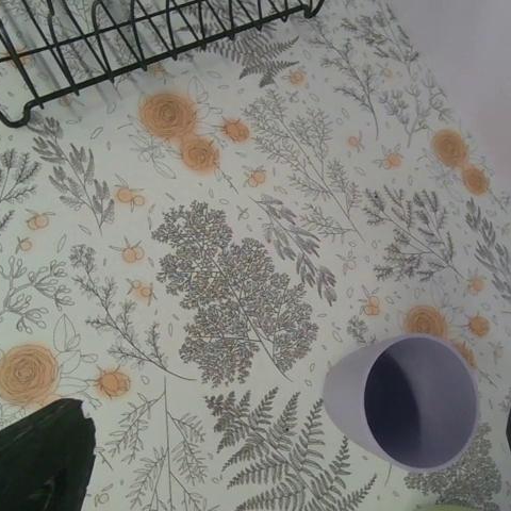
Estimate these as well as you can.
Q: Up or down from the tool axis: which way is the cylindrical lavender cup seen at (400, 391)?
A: You'd move down.
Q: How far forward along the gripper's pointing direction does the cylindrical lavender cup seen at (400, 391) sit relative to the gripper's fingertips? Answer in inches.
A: Roughly 7.9 in.
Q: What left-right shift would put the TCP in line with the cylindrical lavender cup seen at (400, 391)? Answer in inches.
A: 2.7 in right, more or less.
